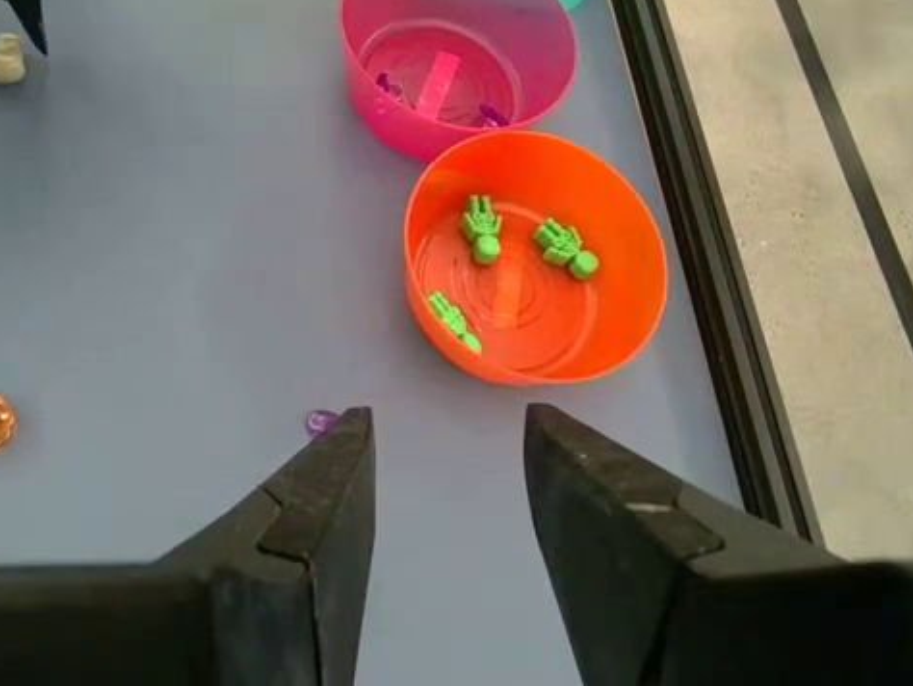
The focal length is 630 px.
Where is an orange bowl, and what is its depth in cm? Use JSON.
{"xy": [563, 328], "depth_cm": 30.2}
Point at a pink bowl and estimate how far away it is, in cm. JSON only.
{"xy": [459, 56], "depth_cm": 34.6}
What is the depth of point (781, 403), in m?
0.297
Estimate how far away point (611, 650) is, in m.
0.073
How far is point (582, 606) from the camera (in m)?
0.081
